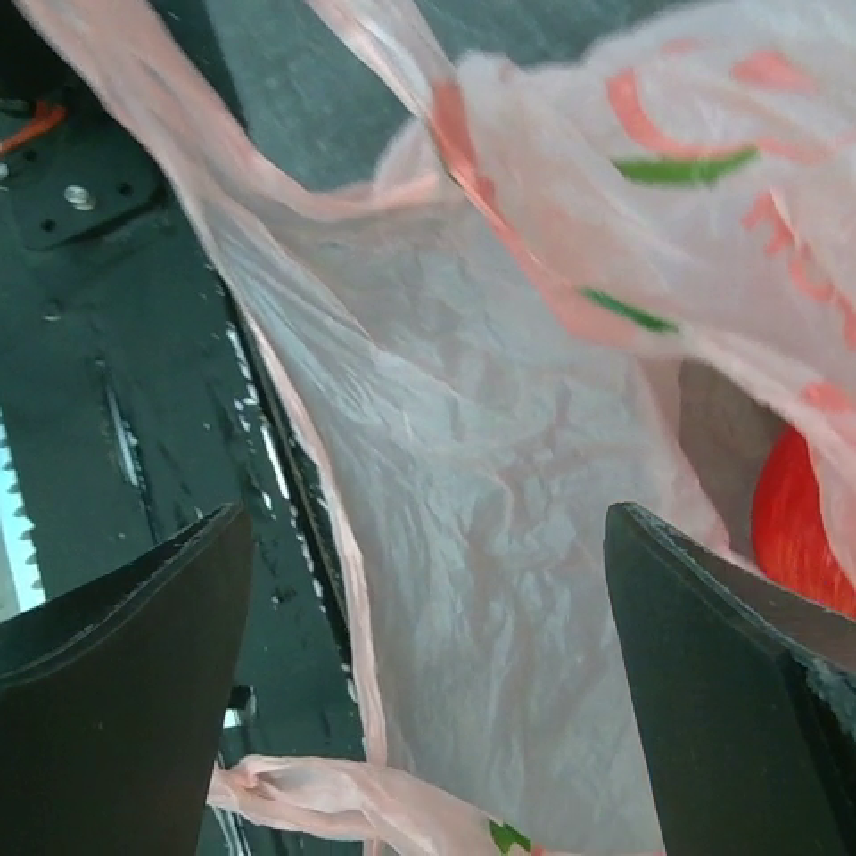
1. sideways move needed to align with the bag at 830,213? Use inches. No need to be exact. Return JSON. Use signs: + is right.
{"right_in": 4}
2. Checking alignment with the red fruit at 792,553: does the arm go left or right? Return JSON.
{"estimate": "right"}
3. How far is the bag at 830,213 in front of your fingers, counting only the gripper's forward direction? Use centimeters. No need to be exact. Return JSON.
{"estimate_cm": 8}
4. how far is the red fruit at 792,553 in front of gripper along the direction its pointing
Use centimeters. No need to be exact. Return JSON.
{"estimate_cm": 4}
